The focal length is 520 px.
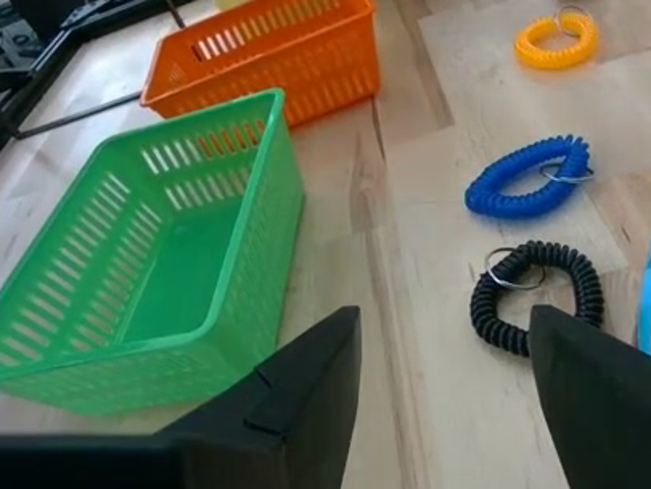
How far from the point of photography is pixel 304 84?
32.8cm

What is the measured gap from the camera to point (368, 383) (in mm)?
201

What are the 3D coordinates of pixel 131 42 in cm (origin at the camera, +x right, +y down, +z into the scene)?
(-22.3, -23.5, 63.6)

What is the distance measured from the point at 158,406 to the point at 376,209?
0.13 m

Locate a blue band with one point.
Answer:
(529, 177)

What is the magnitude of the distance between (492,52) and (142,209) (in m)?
0.24

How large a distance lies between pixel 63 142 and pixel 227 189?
261 mm

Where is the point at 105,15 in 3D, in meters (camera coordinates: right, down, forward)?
(-0.274, -0.290, 0.692)

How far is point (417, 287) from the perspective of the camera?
22.3cm

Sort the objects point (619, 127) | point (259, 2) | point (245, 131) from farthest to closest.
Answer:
point (259, 2), point (245, 131), point (619, 127)

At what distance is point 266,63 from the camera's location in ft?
1.02

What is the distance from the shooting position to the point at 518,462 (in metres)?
0.16

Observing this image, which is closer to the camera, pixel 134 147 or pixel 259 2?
pixel 134 147

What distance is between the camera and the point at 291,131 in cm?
35.4

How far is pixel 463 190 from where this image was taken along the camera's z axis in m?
0.25

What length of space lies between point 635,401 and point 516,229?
0.545ft

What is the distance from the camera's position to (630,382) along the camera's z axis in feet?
0.22

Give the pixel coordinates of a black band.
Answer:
[532, 295]

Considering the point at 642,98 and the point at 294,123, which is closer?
the point at 642,98
